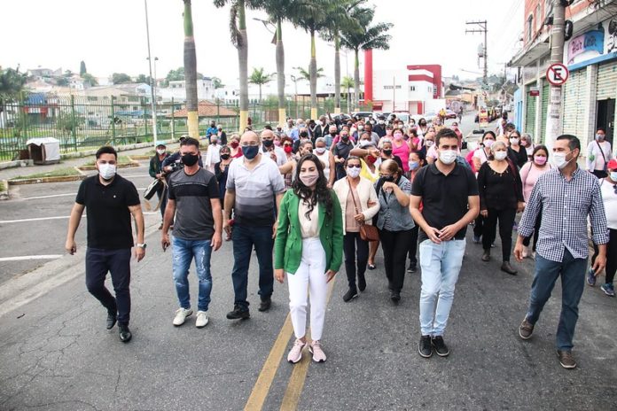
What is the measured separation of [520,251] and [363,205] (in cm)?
191

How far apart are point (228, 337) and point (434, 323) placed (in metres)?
1.92

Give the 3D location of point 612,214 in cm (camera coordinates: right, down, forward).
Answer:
(342, 10, 606)

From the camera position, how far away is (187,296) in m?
5.52

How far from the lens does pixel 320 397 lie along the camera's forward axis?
3.95 meters

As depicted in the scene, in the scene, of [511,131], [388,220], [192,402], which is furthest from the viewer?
[511,131]

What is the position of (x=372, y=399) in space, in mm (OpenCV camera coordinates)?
(466, 1406, 3900)

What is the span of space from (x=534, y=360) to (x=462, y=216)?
135 centimetres

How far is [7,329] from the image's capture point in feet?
18.2

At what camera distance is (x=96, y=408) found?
12.7 feet

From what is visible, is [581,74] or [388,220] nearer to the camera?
[388,220]

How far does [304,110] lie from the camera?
46781 millimetres

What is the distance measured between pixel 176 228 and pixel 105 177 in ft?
2.79

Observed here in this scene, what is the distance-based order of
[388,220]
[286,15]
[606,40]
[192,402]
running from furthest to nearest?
1. [286,15]
2. [606,40]
3. [388,220]
4. [192,402]

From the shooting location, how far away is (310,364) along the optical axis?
4.52 meters

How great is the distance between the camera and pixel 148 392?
407cm

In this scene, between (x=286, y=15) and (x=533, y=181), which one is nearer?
(x=533, y=181)

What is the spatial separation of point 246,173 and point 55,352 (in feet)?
8.04

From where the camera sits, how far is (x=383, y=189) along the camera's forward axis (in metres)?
6.08

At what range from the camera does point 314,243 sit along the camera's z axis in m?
4.51

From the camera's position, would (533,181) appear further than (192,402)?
Yes

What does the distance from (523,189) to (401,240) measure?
2705mm

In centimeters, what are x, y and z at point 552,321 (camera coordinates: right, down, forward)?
(245, 117, 539)
